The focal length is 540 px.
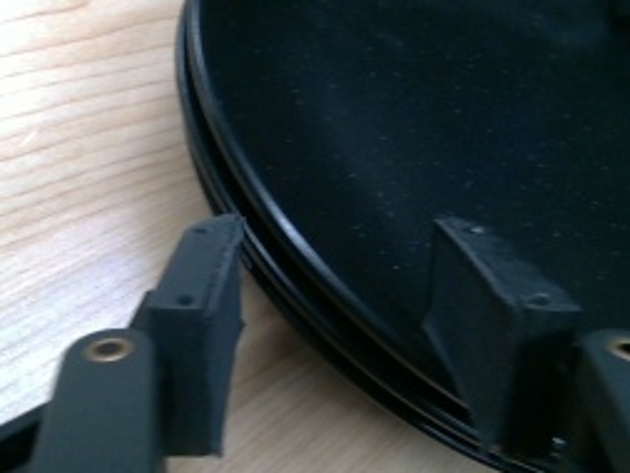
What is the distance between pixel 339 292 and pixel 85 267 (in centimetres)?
7.4

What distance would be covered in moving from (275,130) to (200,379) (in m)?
0.099

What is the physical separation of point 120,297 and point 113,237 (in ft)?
0.058

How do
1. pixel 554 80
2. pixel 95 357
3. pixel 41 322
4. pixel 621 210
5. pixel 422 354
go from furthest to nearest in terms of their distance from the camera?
pixel 554 80, pixel 621 210, pixel 41 322, pixel 422 354, pixel 95 357

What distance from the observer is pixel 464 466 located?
145mm

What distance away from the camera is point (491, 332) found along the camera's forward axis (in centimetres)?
7.8

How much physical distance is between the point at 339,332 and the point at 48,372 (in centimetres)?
6.9

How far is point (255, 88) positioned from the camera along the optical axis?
159 millimetres

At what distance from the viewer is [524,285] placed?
7.7 centimetres

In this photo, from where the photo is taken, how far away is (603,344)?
0.069 metres

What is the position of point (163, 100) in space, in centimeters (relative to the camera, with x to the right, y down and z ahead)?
(-5.0, -4.5, 17.6)

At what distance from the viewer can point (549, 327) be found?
7.2 cm

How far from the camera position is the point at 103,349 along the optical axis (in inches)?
2.64

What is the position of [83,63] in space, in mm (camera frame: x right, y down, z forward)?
(-76, -56, 171)

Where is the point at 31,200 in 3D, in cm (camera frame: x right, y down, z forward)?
(-7.6, -1.0, 14.0)

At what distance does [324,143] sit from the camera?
16.8cm

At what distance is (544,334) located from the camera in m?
0.072

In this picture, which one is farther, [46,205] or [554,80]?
[554,80]

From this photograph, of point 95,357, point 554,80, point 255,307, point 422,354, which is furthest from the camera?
point 554,80

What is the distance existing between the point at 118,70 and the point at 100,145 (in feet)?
0.109

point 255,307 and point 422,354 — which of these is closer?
point 422,354

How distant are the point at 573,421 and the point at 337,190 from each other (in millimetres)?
101

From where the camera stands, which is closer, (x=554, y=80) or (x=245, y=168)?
(x=245, y=168)
